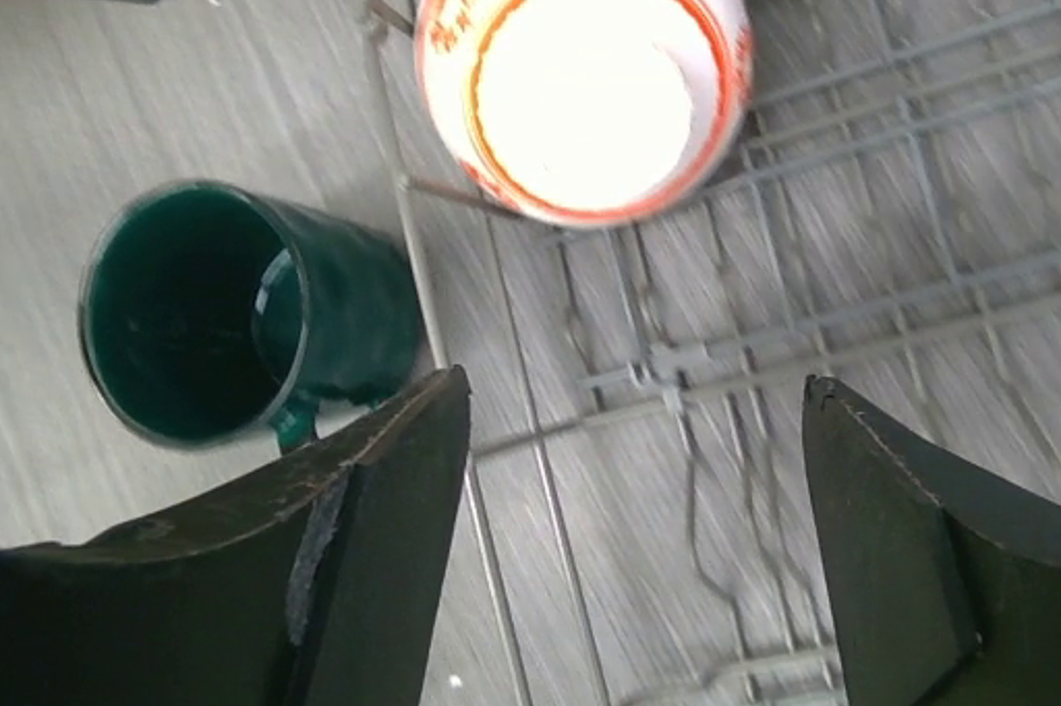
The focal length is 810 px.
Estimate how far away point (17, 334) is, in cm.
38.1
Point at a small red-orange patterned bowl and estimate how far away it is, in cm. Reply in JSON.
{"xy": [583, 38], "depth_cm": 21.9}
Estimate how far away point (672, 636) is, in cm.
30.8
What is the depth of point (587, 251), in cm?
32.1
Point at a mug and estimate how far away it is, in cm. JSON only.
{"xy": [237, 309], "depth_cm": 33.2}
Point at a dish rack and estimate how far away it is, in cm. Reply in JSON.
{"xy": [1006, 203], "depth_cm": 28.7}
